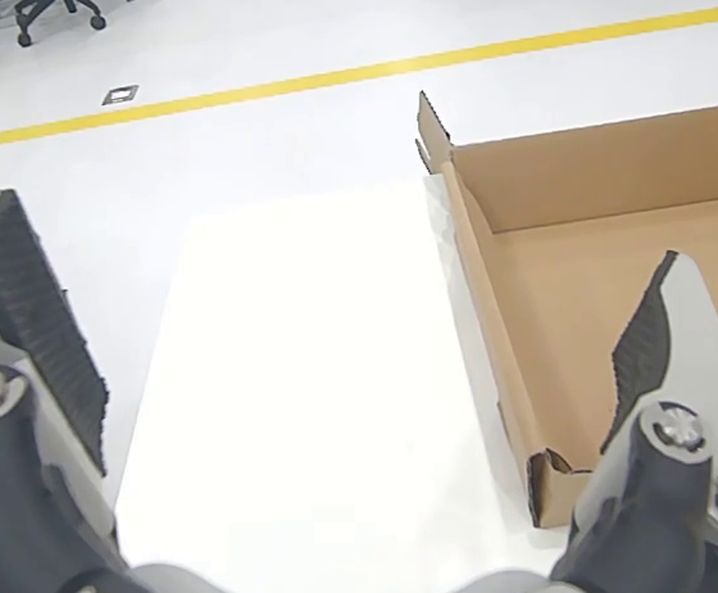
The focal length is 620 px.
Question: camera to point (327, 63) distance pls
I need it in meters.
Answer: 2.165

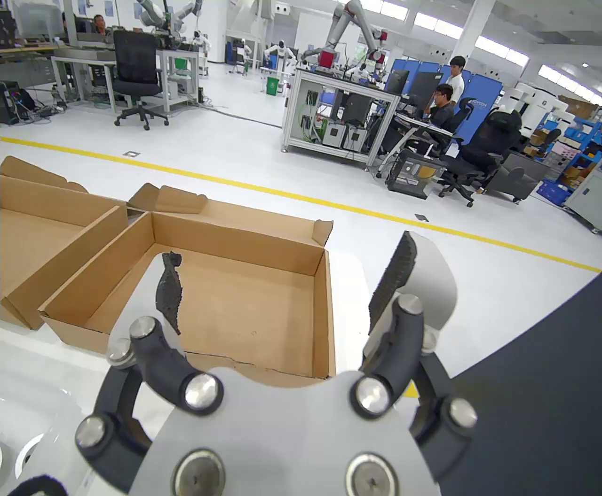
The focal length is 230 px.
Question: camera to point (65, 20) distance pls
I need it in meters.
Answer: 2.925

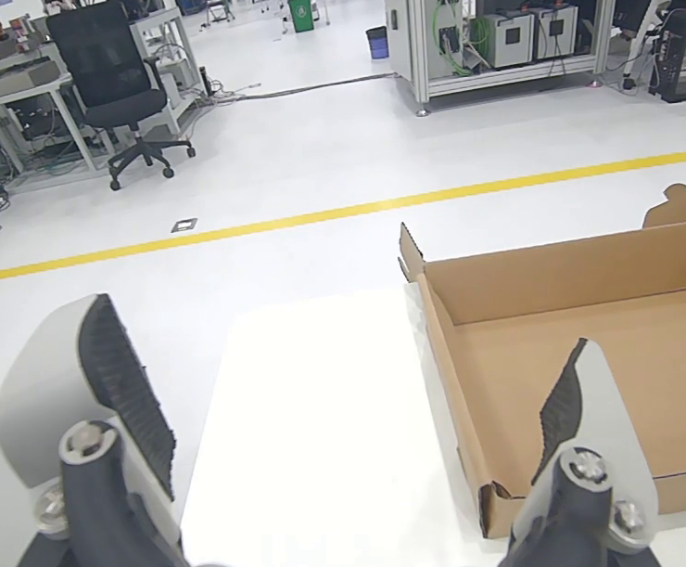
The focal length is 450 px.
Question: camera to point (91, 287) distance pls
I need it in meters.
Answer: 2.015

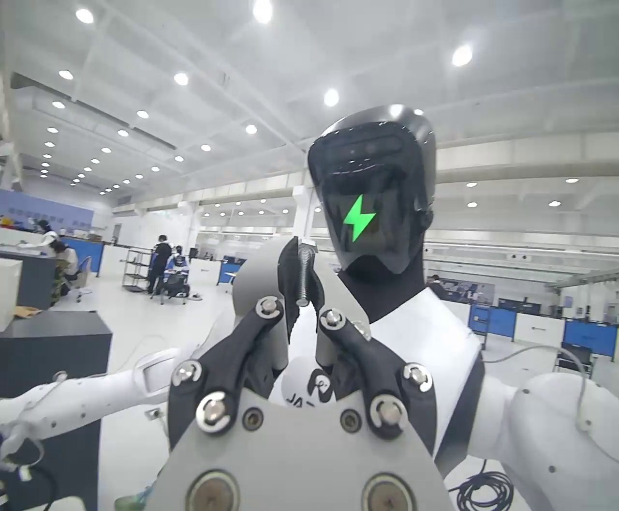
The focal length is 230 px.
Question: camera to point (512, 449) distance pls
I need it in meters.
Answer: 0.217

